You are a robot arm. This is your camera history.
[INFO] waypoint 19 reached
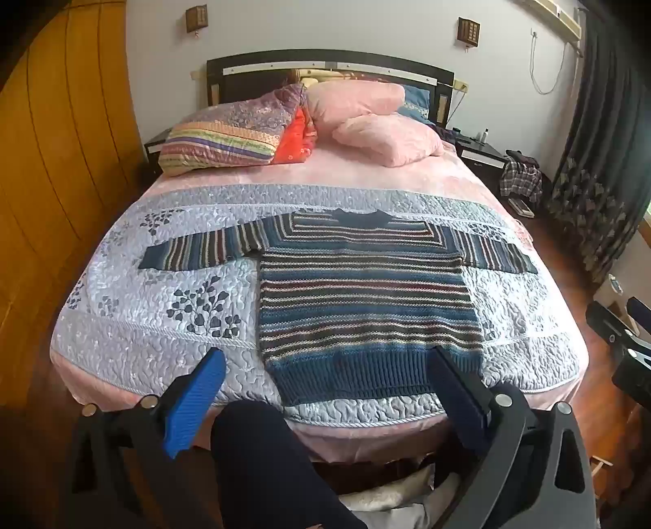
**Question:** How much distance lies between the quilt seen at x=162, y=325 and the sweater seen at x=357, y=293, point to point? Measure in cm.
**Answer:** 42.3 centimetres

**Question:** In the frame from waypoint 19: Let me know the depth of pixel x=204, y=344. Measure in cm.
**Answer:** 41.7 centimetres

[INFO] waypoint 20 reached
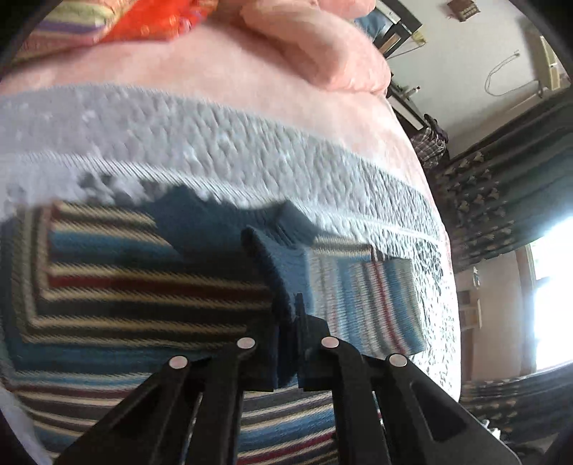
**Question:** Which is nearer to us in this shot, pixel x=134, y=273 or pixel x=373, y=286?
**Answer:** pixel x=134, y=273

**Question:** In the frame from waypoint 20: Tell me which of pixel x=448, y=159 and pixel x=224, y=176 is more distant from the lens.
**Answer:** pixel x=448, y=159

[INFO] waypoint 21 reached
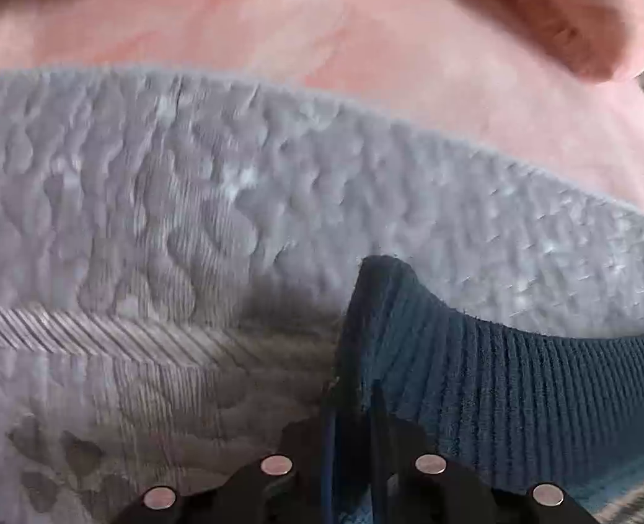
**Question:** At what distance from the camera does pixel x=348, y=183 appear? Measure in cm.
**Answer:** 17.2 centimetres

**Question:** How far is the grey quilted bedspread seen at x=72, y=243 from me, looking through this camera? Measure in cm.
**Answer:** 12.2 centimetres

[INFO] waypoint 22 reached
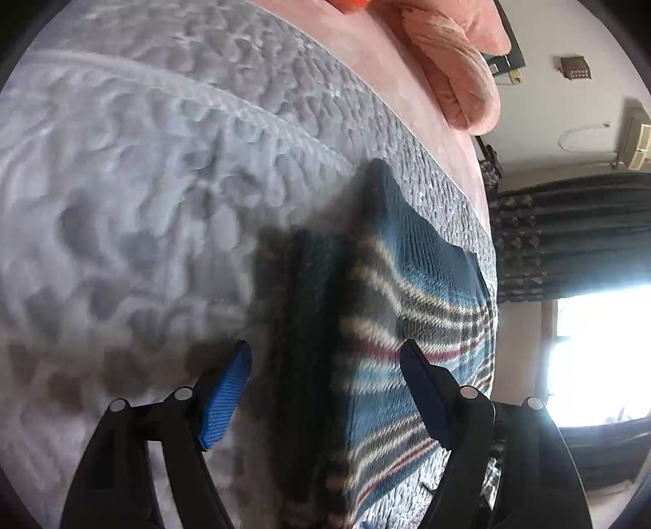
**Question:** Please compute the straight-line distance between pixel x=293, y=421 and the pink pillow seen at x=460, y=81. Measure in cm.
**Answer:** 66.6 centimetres

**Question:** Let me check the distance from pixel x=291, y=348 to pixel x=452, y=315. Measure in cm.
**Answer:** 19.0 centimetres

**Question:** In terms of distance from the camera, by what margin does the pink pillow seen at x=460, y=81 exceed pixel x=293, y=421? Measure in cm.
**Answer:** 26.5 centimetres

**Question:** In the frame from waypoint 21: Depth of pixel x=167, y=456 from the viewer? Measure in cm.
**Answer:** 10.5 centimetres

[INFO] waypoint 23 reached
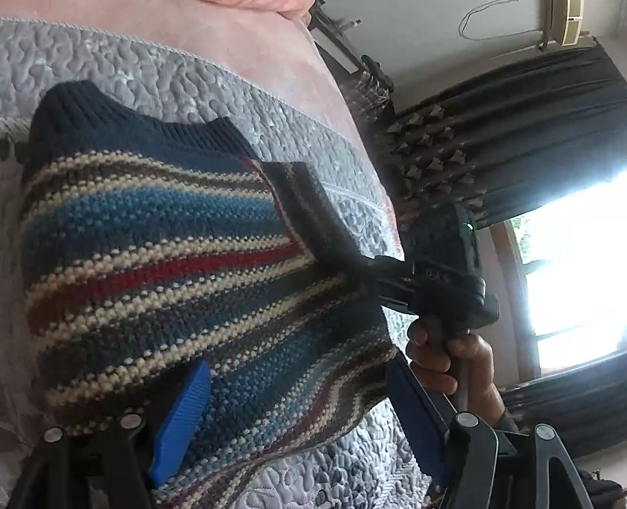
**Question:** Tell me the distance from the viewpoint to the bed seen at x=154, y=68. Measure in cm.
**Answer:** 22.8 centimetres

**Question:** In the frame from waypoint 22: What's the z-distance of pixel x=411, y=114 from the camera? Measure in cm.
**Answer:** 30.5 centimetres

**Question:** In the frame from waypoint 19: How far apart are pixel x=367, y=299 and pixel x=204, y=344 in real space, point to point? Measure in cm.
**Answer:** 34.2 centimetres

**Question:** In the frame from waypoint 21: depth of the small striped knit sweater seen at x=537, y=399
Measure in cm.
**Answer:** 15.0 centimetres

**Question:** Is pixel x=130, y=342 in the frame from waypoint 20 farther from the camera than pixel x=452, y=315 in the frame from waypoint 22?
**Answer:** no

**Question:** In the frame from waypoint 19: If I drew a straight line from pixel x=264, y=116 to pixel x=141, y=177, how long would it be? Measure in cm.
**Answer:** 174.8 centimetres

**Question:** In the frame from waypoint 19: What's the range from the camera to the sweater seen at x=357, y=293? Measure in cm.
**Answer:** 53.1 centimetres

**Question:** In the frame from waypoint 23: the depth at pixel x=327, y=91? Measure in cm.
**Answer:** 67.5 centimetres

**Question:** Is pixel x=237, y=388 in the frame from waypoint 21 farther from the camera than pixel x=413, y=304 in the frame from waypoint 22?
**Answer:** no

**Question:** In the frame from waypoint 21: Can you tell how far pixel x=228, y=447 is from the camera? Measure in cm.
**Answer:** 11.3 centimetres

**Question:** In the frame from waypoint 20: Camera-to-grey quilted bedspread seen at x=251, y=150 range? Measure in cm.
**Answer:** 27.0 centimetres

